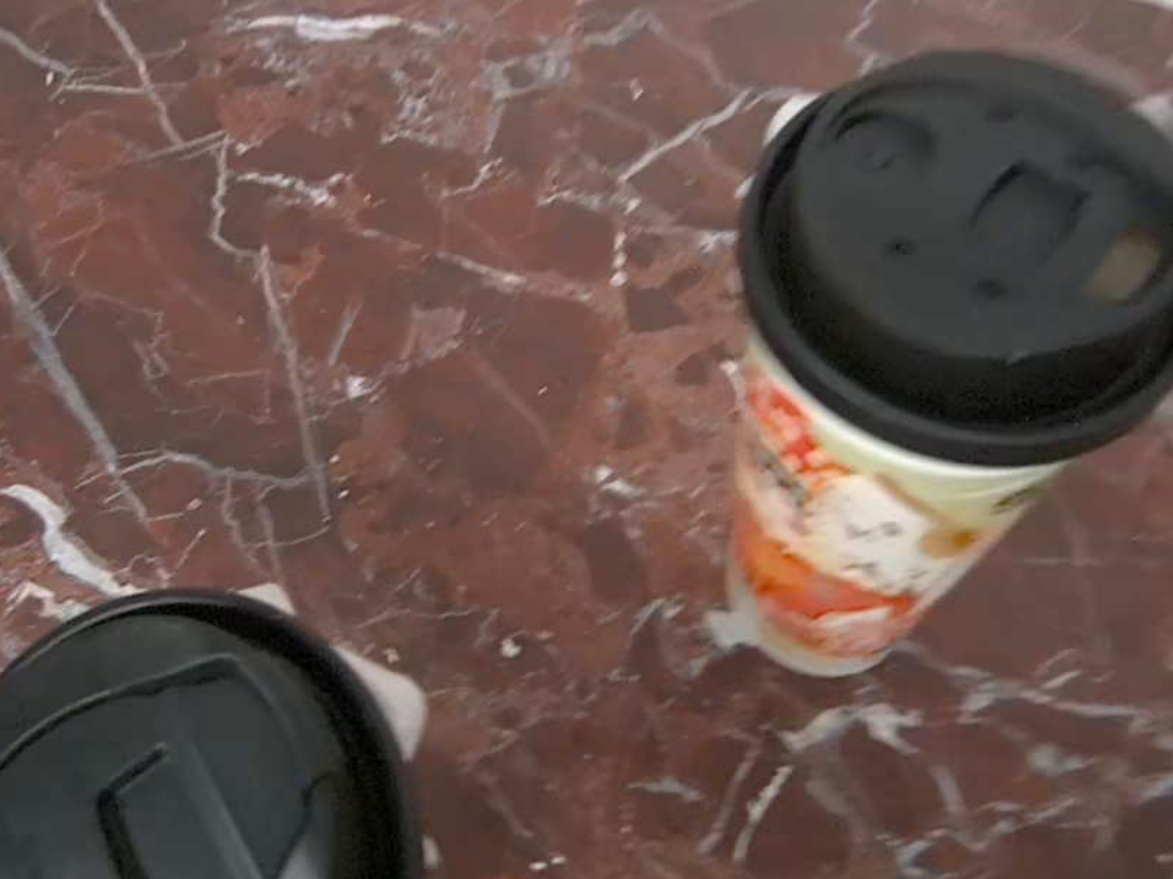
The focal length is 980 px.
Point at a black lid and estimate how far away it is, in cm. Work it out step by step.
Position in the image: (976, 246)
Opposite edges: (976, 54), (976, 464)
Apparent size = 464 - 54 = 410 px
True size ≈ 8.1 cm
Distance = focal length · true size / apparent size = 980 · 8.1 / 410 = 19.4 cm
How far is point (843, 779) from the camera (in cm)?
30.8
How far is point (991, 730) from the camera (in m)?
0.310
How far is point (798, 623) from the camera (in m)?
0.294
